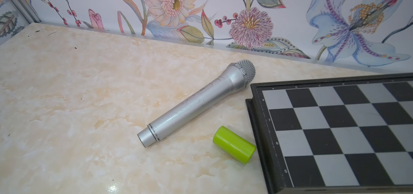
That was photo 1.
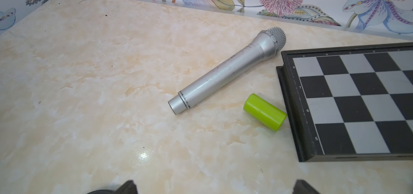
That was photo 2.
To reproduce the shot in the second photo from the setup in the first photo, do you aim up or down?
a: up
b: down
b
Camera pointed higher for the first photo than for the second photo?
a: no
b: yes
b
